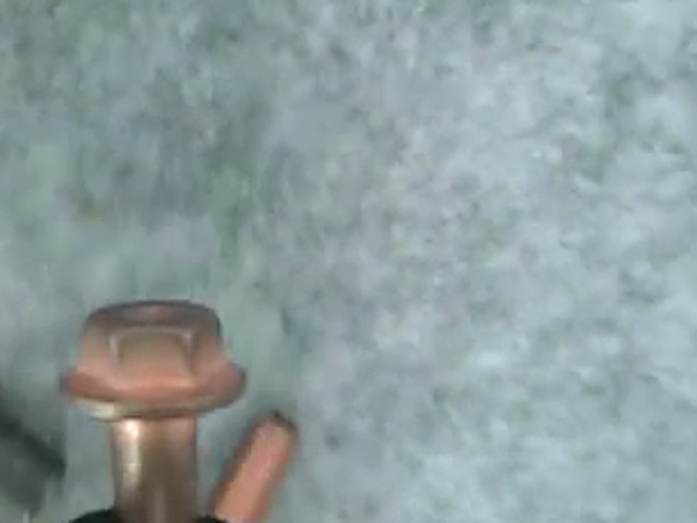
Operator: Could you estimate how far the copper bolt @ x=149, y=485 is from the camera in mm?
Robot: 108
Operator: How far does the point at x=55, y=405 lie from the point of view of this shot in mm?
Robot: 169
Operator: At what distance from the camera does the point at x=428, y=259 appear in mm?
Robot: 173
